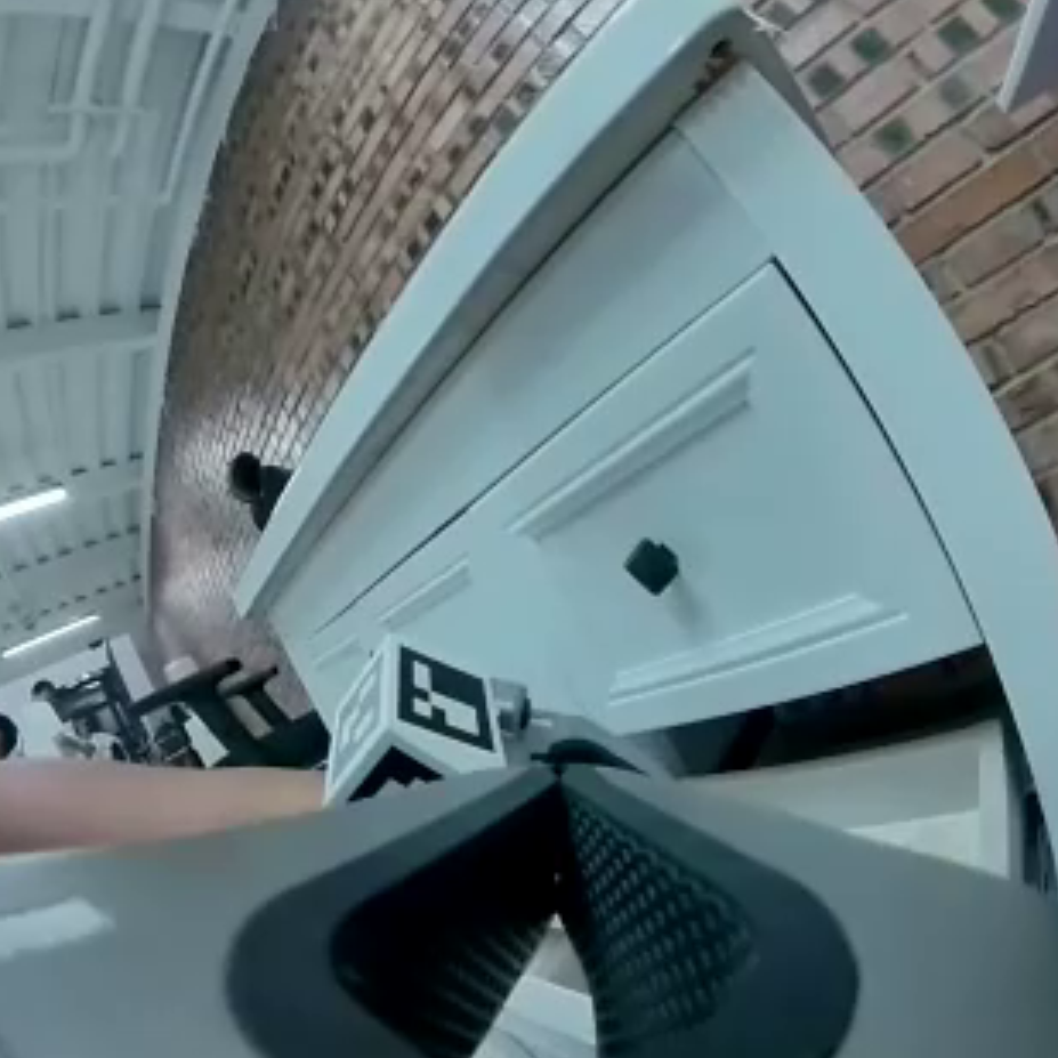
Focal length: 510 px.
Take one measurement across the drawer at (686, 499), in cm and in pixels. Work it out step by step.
True span ~ 21.2 cm
Edge pixels: (613, 390), (813, 689)
Apparent span = sqrt((813 - 613)**2 + (689 - 390)**2) = 360 px
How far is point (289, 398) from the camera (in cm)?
150.8
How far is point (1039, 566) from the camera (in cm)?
18.4
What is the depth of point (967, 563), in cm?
20.6
